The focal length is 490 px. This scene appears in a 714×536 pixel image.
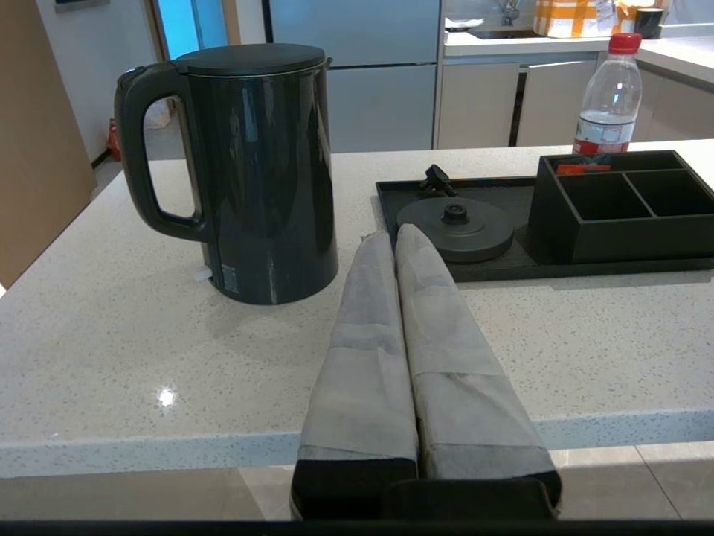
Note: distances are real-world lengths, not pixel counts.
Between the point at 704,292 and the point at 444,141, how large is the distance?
169.5 cm

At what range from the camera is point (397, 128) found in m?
1.987

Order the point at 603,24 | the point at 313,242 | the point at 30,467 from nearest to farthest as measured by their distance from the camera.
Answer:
the point at 30,467 < the point at 313,242 < the point at 603,24

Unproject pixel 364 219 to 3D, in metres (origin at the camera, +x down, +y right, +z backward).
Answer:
(-0.064, 0.009, -0.648)

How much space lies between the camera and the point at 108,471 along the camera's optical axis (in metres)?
0.374

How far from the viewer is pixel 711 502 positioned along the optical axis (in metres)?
1.176

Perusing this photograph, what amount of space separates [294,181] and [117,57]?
12.627 ft

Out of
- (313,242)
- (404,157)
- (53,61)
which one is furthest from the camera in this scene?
(53,61)

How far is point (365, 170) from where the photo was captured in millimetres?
789

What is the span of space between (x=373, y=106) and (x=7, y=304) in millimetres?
1644

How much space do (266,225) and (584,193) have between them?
0.372m

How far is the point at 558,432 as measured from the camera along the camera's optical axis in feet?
1.223

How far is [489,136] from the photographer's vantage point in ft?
6.884

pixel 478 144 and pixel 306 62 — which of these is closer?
pixel 306 62

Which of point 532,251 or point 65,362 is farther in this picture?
point 532,251

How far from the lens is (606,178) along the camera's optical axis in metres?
0.556

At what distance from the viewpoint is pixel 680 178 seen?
1.834ft

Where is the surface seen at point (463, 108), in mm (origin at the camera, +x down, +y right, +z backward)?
(-660, 443, -2027)

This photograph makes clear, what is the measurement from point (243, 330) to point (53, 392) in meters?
0.164

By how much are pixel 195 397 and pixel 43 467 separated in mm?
127

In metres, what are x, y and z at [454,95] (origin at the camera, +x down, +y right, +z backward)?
(-0.703, 0.400, -1.999)

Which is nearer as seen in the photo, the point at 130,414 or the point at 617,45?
the point at 130,414

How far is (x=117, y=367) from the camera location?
41.6cm
